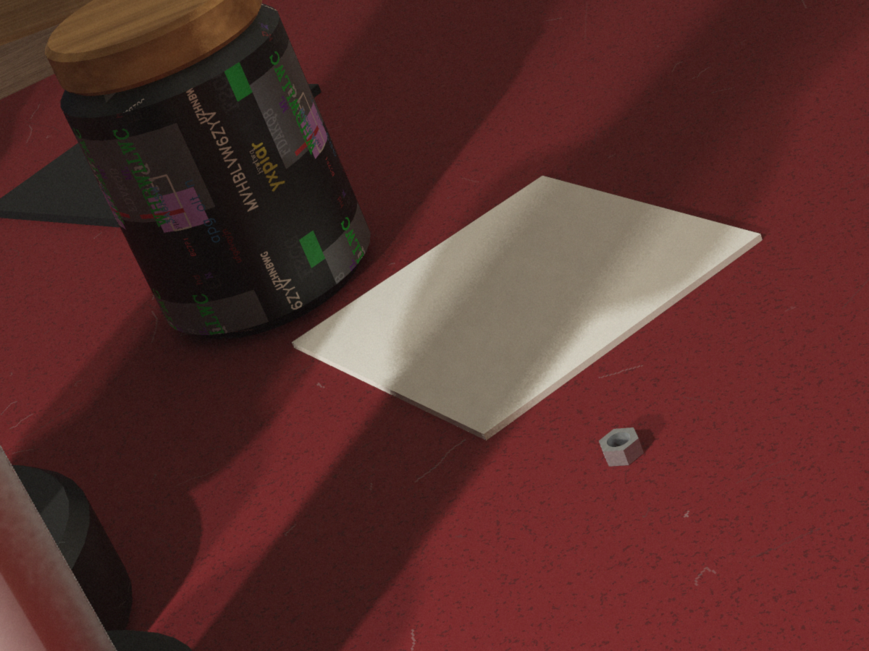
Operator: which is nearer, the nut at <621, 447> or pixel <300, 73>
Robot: The nut at <621, 447>
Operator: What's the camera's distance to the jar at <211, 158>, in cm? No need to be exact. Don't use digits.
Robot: Fifty-seven centimetres
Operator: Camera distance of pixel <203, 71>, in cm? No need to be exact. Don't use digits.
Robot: Fifty-seven centimetres
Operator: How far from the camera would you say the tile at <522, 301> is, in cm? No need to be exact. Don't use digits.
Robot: Fifty-six centimetres
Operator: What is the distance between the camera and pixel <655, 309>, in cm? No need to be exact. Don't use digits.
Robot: Fifty-three centimetres
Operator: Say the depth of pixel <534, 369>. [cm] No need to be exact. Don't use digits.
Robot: Fifty-two centimetres
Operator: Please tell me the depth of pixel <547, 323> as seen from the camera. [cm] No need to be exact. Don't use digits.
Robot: Fifty-four centimetres
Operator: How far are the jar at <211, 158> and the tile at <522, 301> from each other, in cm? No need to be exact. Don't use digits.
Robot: Eleven centimetres
